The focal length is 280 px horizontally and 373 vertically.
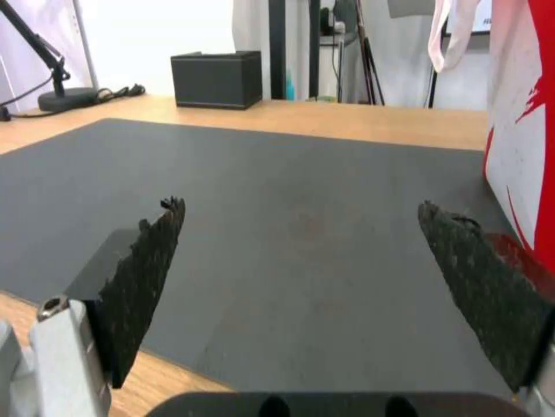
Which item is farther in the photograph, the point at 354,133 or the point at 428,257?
the point at 354,133

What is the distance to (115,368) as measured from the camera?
0.082m

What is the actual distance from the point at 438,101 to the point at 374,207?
2.655 m

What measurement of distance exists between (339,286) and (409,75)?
2833 millimetres

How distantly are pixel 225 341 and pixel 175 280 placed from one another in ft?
0.248

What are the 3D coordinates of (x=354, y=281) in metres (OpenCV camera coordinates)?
(0.064, 0.046, 0.238)

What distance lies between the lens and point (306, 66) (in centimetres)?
135.6

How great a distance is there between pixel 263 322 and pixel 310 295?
4.3 centimetres

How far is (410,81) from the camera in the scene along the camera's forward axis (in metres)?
2.636

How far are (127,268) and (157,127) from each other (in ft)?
1.905

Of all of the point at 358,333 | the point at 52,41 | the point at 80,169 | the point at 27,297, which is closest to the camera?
the point at 358,333

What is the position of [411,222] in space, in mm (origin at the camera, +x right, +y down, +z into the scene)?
(141, 11, 298)

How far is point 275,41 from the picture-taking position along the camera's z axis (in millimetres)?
869

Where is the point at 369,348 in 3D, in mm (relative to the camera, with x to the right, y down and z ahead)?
(62, 71, 191)

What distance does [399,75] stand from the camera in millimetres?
2655

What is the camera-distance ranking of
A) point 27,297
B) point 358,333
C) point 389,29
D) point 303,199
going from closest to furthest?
1. point 358,333
2. point 27,297
3. point 303,199
4. point 389,29

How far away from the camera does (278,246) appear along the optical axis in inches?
10.96

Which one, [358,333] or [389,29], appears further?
[389,29]

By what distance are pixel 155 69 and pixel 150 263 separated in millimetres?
919

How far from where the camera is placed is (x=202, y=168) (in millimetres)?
430

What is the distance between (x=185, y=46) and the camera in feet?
2.708

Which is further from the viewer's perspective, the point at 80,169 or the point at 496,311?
the point at 80,169

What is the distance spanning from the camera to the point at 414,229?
0.949ft
